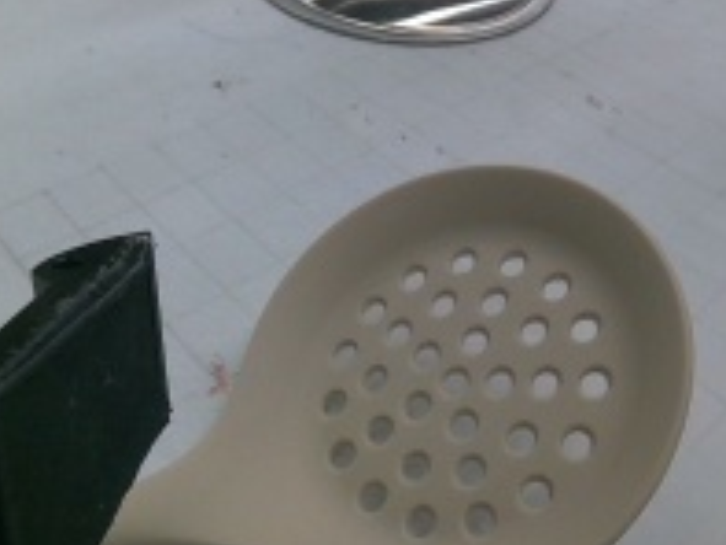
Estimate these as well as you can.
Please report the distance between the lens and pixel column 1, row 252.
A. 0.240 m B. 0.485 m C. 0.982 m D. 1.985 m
A. 0.240 m
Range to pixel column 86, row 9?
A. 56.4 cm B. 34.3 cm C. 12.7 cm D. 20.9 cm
B. 34.3 cm
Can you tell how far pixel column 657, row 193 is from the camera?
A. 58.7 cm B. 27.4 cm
B. 27.4 cm
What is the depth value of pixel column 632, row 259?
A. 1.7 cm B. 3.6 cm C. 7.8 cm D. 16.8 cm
D. 16.8 cm
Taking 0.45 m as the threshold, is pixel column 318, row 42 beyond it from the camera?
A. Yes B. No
B. No
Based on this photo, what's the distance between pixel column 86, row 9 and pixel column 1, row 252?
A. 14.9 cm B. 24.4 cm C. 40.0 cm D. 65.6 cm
A. 14.9 cm
